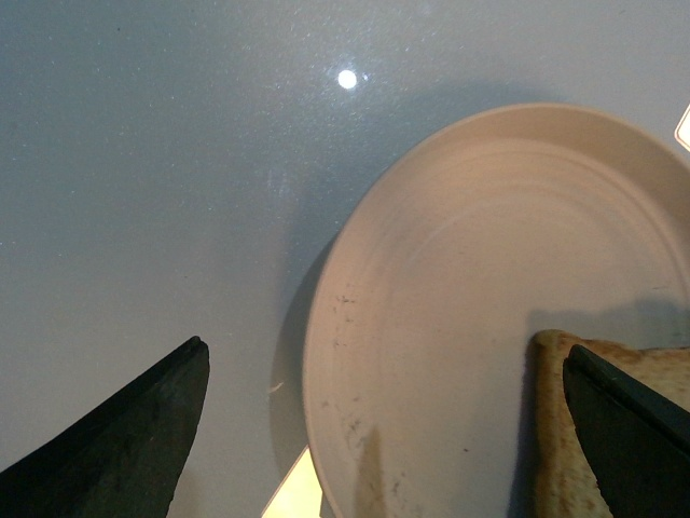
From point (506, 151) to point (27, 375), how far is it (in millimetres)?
223

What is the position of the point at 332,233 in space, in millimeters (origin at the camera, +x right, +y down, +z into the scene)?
(-6, -14, 197)

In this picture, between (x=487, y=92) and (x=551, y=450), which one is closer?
(x=551, y=450)

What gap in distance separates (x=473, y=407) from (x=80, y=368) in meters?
0.168

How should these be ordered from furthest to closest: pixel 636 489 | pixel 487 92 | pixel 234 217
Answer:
pixel 487 92
pixel 234 217
pixel 636 489

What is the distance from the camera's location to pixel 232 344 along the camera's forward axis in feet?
0.606

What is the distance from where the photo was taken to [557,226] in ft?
0.690

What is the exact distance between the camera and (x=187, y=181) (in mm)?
186

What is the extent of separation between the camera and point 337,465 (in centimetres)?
16.4

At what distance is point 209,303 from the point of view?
18.4 cm

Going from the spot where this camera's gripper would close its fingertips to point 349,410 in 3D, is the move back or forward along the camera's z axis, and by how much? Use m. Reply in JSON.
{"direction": "forward", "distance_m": 0.073}

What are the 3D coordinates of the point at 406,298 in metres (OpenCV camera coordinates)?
(0.027, 0.015, 0.190)

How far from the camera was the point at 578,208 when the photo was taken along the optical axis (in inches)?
8.29

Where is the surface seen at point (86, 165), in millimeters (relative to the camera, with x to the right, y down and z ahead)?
(-108, -42, 178)

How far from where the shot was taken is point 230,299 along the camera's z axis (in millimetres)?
186

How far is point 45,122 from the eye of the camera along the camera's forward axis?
17.6 cm

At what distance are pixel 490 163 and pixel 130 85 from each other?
16.2 cm

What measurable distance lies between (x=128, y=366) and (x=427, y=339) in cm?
12.7

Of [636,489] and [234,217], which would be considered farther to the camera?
[234,217]

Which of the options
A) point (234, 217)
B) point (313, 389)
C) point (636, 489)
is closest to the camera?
point (636, 489)

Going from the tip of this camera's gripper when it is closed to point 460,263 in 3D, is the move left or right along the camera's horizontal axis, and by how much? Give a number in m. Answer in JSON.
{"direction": "right", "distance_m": 0.045}

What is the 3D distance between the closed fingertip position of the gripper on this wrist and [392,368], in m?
0.088

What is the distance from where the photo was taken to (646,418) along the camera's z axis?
0.076 metres

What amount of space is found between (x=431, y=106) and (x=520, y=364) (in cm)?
13.1

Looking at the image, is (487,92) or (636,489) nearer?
(636,489)

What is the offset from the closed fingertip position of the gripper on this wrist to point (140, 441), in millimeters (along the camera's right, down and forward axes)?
(-44, 9, -28)

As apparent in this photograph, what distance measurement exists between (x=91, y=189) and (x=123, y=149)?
0.021m
